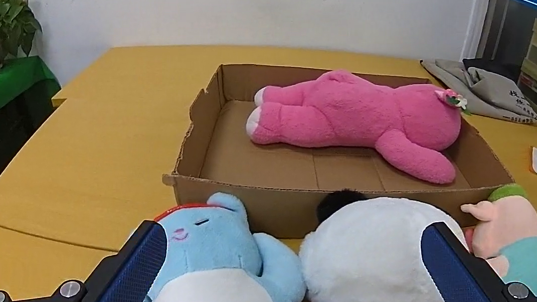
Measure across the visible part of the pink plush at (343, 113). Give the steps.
Actual size ≈ 36.3 cm
Endpoints: (256, 94), (456, 139)
Size in pixels = √((456 − 256)² + (139 − 94)²) = 205 px
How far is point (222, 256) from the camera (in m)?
0.229
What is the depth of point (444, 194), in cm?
33.2
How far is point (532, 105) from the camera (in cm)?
84.9
